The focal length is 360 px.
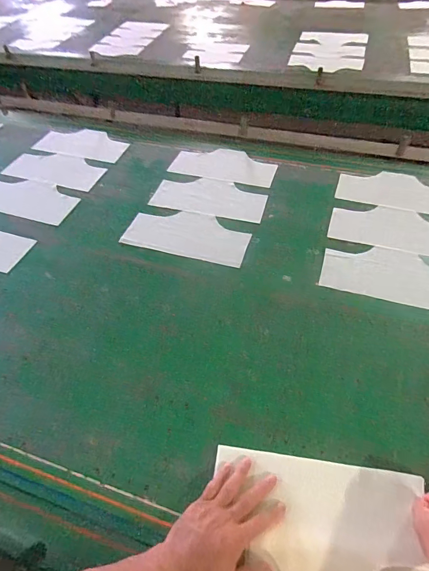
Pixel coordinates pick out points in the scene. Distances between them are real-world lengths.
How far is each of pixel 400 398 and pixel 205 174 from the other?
0.828m

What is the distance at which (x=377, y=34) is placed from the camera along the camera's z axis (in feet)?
6.660

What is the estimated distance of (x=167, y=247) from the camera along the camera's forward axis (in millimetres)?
916

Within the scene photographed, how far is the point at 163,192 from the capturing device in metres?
1.089

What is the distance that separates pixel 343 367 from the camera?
68.9 cm

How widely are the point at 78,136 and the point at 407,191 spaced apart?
107.4 centimetres

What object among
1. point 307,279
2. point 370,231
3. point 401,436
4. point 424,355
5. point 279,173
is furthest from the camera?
point 279,173

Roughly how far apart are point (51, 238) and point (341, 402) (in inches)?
32.19

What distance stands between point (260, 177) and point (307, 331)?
22.39 inches

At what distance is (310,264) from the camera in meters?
0.852

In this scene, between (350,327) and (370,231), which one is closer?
(350,327)

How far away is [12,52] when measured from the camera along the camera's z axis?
6.718 feet

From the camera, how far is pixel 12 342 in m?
0.785

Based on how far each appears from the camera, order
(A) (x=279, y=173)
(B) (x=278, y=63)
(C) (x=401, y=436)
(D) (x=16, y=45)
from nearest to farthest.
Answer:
(C) (x=401, y=436), (A) (x=279, y=173), (B) (x=278, y=63), (D) (x=16, y=45)

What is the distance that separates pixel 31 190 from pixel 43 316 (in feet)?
1.706

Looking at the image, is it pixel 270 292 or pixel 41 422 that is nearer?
pixel 41 422

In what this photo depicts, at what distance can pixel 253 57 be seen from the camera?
1818 mm

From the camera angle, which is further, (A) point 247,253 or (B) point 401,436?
(A) point 247,253

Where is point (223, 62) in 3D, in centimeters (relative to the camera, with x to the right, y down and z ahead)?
(4.3, -111.7, 178.4)

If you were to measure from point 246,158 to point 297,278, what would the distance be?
54.5cm

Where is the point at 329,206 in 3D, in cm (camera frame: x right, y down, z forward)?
(32.3, -22.4, 100.3)

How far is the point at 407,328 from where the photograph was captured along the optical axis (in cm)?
75.3

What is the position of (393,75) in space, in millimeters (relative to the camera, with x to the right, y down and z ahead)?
(802, -943, 1600)
